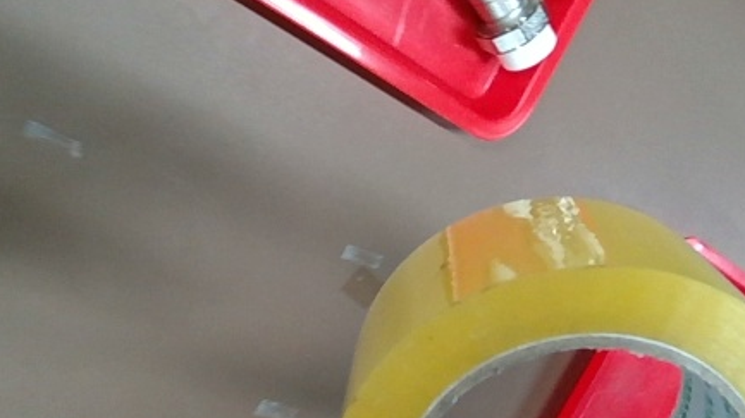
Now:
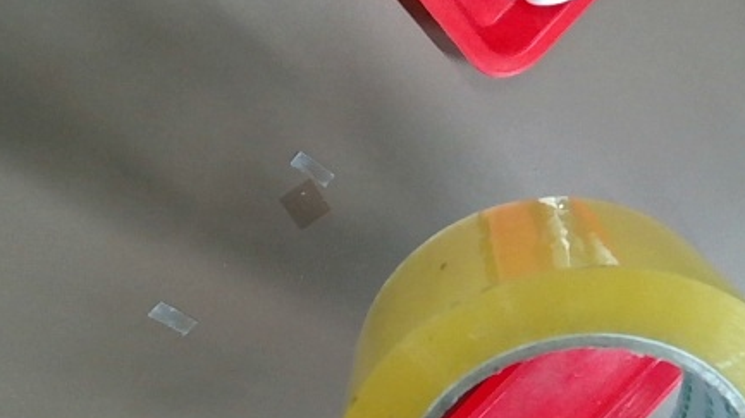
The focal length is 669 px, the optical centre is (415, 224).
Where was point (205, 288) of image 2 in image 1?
[297, 378]
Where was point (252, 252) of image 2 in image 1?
[328, 338]
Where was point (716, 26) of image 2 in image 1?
[689, 32]
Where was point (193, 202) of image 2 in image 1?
[270, 309]
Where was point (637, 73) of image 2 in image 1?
[627, 94]
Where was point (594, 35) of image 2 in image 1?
[577, 74]
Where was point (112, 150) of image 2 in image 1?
[197, 285]
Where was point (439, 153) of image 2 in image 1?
[467, 213]
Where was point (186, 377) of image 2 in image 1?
out of view
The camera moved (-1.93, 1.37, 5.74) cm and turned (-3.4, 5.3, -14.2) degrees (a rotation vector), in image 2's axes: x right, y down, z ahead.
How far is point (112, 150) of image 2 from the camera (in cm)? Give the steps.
Match in image 1: (197, 285)
Lens distortion: small
With the camera's turn undone = (197, 285) rotated by (3.4, -5.3, 14.2) degrees = (123, 182)
Parallax in y = 182 - 150 = 32 px
Pixels from centre = 182 - 224 = -42 px
Depth = (focal length * move down - pixels from centre * move ahead) / parallax = (669 * 1.37 - (-42) * 5.74) / 32 = (916.53 - (-241.08)) / 32 = 1157.61 / 32 = 36.2 cm
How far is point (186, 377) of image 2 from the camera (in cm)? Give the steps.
Match in image 1: out of view, so can't triangulate
Estimated depth: about 45.5 cm
